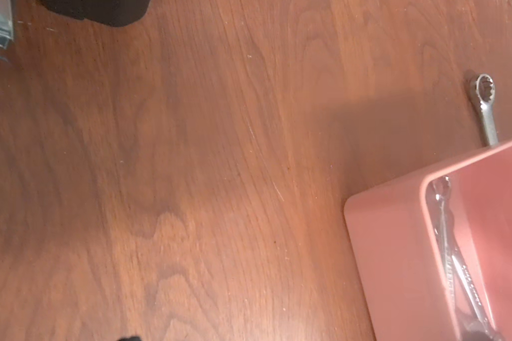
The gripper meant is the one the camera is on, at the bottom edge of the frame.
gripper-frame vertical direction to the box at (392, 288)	Down.
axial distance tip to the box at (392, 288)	3.7 inches.
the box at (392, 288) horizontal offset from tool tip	2.2 inches right.
